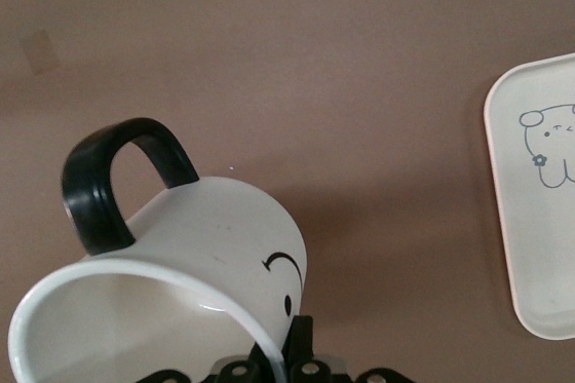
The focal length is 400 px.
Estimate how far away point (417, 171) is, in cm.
31.3
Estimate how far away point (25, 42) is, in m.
0.31
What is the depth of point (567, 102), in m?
0.30
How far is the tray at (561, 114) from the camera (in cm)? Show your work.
Actual size: about 22.2 cm
Opposite edges: (561, 56), (561, 338)
Apparent size = 338 - 56 = 282 px
Distance from the camera = focal length * actual size / apparent size = 400 * 22.2 / 282 = 31.5 cm
